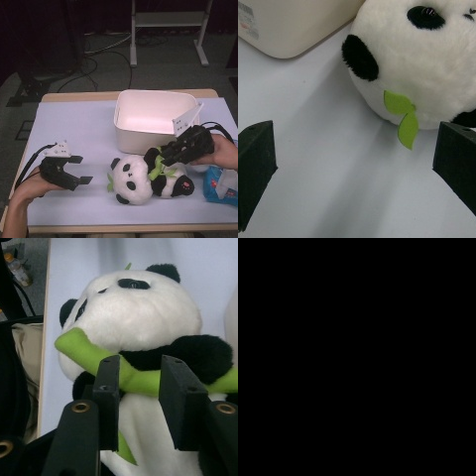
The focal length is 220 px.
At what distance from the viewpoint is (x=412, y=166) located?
0.206 metres

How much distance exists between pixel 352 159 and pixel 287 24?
0.449 ft

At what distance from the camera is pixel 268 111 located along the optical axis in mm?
204

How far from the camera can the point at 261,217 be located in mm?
156

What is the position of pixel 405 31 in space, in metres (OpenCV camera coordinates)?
(0.034, -0.062, 0.156)

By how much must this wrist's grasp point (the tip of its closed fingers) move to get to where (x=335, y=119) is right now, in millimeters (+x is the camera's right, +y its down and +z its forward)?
(-20, -7, 101)

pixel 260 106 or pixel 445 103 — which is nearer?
pixel 445 103

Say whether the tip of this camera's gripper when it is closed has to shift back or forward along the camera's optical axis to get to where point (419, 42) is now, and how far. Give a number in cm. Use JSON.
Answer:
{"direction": "forward", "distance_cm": 3.8}

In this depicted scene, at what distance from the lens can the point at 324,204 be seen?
0.563 ft

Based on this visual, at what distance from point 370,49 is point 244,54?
0.520 ft

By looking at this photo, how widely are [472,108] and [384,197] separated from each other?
10.1 cm

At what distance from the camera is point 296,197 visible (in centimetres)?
16.9

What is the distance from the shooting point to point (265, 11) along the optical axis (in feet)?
0.584

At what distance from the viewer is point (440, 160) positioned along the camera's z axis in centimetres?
10.0

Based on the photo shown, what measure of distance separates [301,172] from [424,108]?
11.3 cm

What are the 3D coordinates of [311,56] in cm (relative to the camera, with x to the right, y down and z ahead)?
(-5.4, -7.4, 25.4)

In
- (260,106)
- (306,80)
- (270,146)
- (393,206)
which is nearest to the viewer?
(270,146)

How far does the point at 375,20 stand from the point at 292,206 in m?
0.158

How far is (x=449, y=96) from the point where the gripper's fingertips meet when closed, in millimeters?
86

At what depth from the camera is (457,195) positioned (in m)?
0.089

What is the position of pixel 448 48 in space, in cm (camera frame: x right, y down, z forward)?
(6.1, -4.8, 15.0)

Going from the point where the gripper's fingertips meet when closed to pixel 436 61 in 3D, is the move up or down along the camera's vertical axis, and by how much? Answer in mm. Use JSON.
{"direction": "up", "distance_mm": 47}

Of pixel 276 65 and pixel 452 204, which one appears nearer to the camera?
pixel 452 204

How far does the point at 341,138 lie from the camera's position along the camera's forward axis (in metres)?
0.206

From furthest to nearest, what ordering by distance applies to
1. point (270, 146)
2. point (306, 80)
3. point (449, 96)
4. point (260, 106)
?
point (306, 80) > point (260, 106) > point (449, 96) > point (270, 146)

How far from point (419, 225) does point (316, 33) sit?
0.213 metres

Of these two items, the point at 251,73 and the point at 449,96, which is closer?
the point at 449,96
